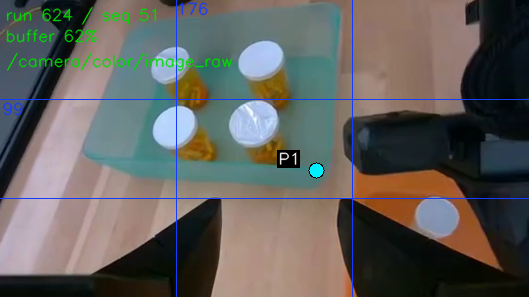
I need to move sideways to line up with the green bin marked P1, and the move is 4.4 cm to the right.
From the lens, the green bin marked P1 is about 26.5 cm away.
